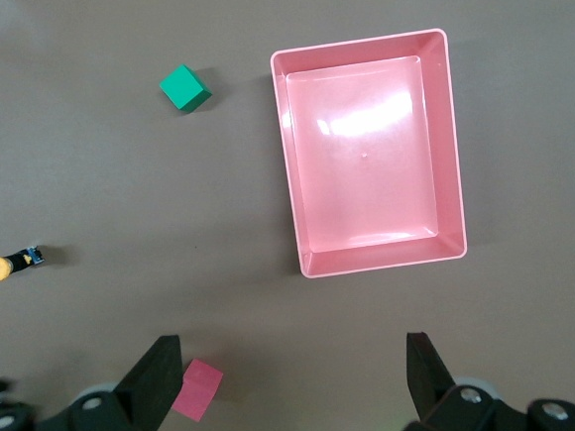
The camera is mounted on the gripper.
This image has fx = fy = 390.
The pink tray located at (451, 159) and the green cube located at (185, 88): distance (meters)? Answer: 0.407 m
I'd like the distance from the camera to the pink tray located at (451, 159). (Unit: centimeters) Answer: 55.5 cm
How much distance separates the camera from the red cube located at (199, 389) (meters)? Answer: 0.631 m
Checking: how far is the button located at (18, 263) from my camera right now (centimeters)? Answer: 61.2 cm
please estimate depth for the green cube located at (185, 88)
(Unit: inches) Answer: 22.6 in
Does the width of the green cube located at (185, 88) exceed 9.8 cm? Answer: No
